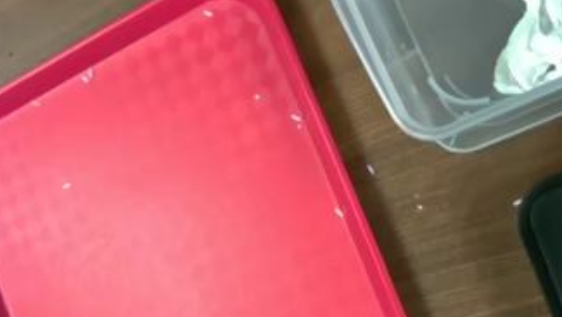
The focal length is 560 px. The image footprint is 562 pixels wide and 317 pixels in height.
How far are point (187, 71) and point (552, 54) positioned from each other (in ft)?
0.76

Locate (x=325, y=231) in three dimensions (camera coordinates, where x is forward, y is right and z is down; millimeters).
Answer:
(356, 29, 47)

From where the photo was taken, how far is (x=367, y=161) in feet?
1.16

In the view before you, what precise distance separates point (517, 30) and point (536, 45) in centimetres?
1.4

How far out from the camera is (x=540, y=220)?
0.32 meters

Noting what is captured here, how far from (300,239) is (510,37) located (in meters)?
0.17

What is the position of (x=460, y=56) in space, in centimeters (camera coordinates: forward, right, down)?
(33.1, 10.8, -6.1)

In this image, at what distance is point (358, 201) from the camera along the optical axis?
13.34 inches

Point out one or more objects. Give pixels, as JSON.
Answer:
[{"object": "clear tub", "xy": [391, 59]}]

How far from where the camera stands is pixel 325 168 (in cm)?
35.6

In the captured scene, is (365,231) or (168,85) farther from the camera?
(168,85)

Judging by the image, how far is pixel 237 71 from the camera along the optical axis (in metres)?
0.38

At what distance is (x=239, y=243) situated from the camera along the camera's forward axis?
375mm

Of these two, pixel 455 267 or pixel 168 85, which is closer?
pixel 455 267

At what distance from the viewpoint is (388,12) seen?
0.35m

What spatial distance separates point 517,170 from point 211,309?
0.22 m

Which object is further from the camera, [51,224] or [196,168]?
[51,224]

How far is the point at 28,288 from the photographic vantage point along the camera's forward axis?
0.43 m
